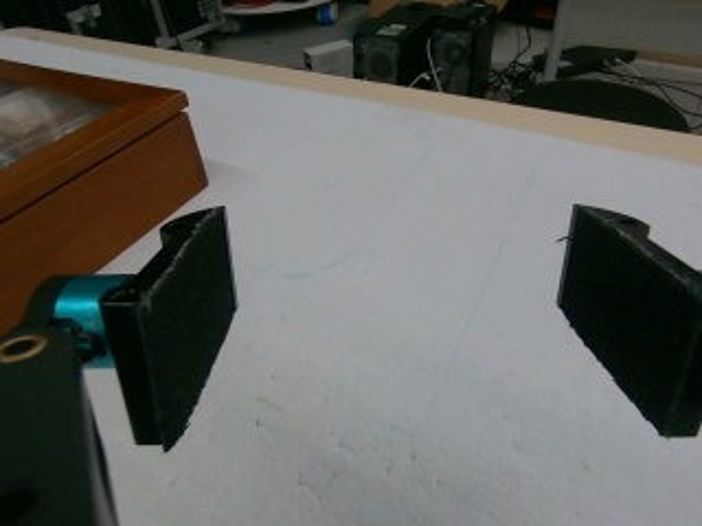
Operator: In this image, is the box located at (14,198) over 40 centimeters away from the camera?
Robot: Nope
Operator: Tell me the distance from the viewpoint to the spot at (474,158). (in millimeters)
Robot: That's 320 millimeters.
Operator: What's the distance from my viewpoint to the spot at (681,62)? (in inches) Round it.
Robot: Roughly 78 inches from the viewpoint.
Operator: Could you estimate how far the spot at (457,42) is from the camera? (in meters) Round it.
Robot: Its depth is about 1.54 meters.
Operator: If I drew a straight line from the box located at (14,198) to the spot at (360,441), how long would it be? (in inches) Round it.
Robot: Best guess: 7 inches.
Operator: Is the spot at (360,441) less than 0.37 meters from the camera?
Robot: Yep
